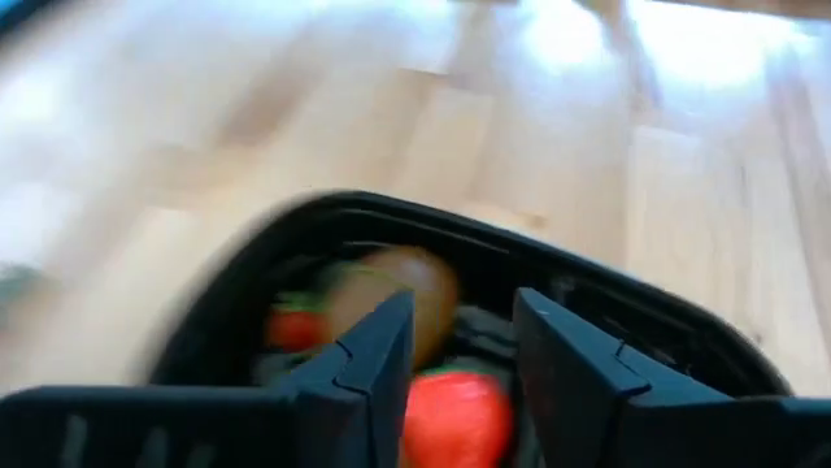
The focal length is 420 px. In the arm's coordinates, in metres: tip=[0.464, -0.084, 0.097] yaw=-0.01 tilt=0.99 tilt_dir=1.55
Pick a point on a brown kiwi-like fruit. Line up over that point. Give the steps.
Brown kiwi-like fruit: pixel (396, 268)
Going straight down, the gripper lands at: (444, 385)
Gap right in the image: about -0.020 m
Gap up in the image: about 0.053 m
Image right, in the arm's axes = (cos(yaw), sin(yaw)) = (cos(-0.01), sin(-0.01)) = (1.000, -0.010)
Image up, in the arm's axes = (-sin(yaw), cos(yaw)) = (0.010, 1.000)
Move = gap right * image right + gap up * image up = -0.020 * (1.000, -0.010) + 0.053 * (0.010, 1.000) = (-0.019, 0.053) m
Goal = tip + move = (0.464, -0.084) + (-0.019, 0.053) = (0.445, -0.031) m
Length of the move = sqrt((-0.019)^2 + 0.053^2) = 0.056 m
Lined up before moving (within 0.02 m)? 0.056 >= 0.02, so no
